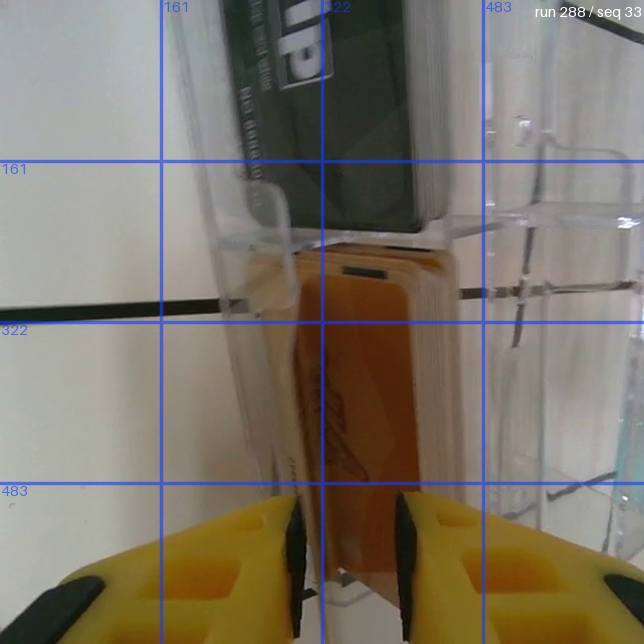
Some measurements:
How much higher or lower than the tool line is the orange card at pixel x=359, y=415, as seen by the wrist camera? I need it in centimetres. Up by 0.3cm
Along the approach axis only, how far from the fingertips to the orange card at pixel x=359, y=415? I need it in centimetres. 2.8cm
